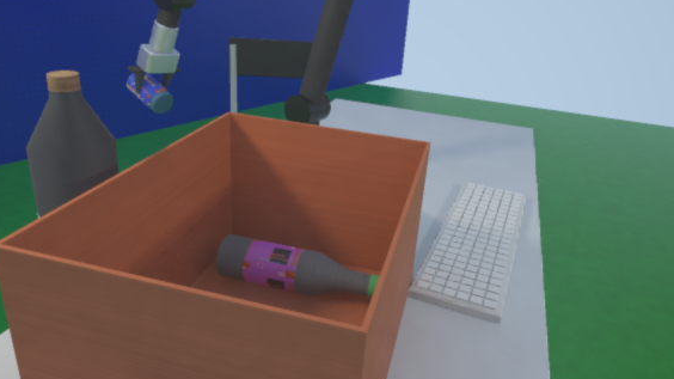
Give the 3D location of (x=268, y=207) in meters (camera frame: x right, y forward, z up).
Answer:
(-0.106, 0.801, -0.027)

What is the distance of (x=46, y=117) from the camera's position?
1.770 ft

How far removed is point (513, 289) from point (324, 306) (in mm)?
289

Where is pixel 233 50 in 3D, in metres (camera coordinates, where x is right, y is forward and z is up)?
(-0.451, 2.226, 0.609)

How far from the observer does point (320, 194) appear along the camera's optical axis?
0.77 meters

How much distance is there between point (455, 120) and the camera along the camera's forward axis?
5.118 ft

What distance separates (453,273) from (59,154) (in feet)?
1.79

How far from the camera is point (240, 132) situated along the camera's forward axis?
2.497ft

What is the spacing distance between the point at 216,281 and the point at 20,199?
2278mm

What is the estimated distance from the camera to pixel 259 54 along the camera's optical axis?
2253 millimetres

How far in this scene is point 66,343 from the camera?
1.407 ft

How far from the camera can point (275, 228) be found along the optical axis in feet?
2.67

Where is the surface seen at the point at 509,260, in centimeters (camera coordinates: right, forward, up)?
(27.7, 82.2, -11.2)

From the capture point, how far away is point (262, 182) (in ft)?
2.58

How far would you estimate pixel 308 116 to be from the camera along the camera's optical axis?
967mm
